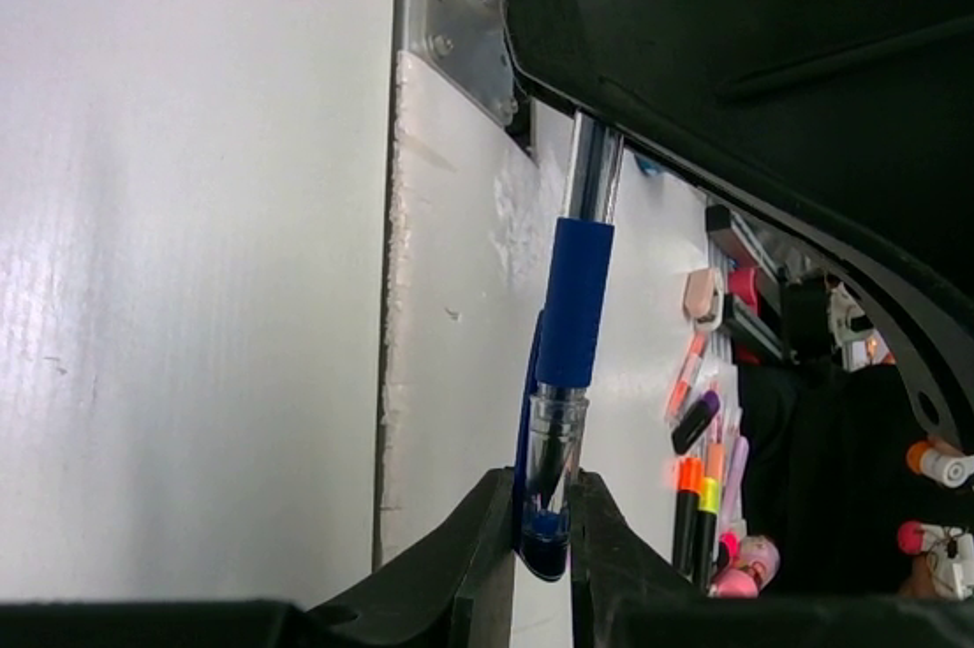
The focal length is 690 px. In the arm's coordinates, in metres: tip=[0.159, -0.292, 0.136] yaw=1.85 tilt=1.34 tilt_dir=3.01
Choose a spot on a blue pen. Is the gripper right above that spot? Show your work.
Blue pen: pixel (553, 411)
Where the gripper would land: (539, 488)
Error right in the picture ≈ -0.023 m (as if seen from straight overhead; perspective puts the point's pixel right of the landing spot)
Error up in the picture ≈ 0.011 m
Picture right, in the arm's axes = (cos(yaw), sin(yaw)) = (cos(1.85), sin(1.85)) = (-0.276, 0.961)
Picture up, in the arm's axes = (-sin(yaw), cos(yaw)) = (-0.961, -0.276)
Move = error right · picture right + error up · picture up = -0.023 · (-0.276, 0.961) + 0.011 · (-0.961, -0.276) = (-0.004, -0.025) m
Target = tip + move = (0.159, -0.292) + (-0.004, -0.025) = (0.155, -0.317) m
Length of the move = √((-0.004)² + (-0.025)²) = 0.025 m
Lined up (within 0.02 m)? 0.025 ≥ 0.02, so no
